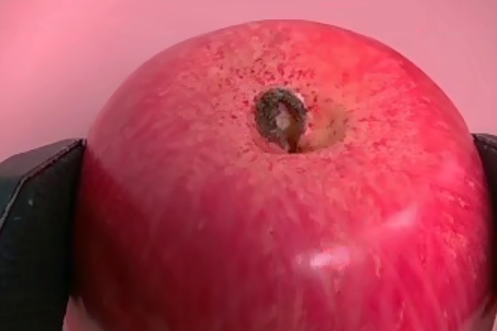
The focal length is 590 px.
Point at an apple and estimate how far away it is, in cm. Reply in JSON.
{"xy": [286, 301], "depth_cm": 6.9}
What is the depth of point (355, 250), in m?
0.07
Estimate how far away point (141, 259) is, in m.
0.08
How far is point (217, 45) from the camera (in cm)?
9.5
